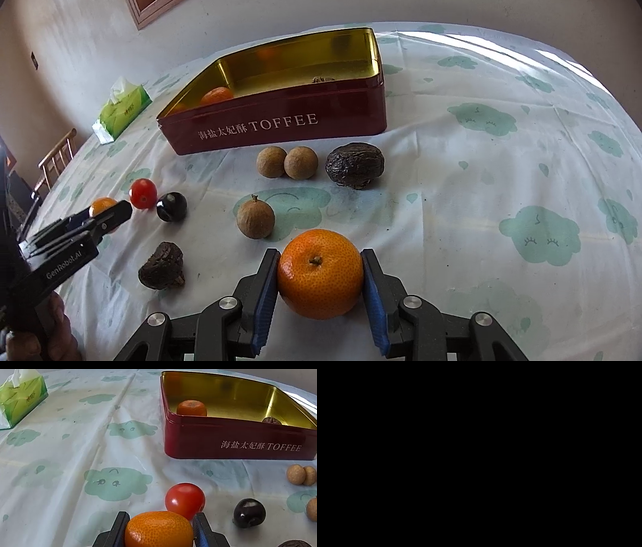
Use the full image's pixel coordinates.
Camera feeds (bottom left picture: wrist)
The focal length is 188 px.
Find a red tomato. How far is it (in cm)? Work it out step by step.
Pixel: (184, 501)
Edge pixels: (167, 491), (203, 508)
Size in the image = √((203 - 167)² + (508 - 491)²) = 40 px
Physical size ≈ 3.0 cm
Depth = focal length · physical size / size in the image = 188 · 3.0 / 40 = 14.1 cm
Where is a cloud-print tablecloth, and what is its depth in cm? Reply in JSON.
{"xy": [38, 475], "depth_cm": 17.8}
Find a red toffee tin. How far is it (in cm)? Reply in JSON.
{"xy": [242, 444], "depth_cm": 19.3}
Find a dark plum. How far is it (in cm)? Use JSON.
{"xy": [249, 513], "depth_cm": 13.4}
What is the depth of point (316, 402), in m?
0.446
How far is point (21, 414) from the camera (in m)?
0.266
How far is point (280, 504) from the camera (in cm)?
16.0
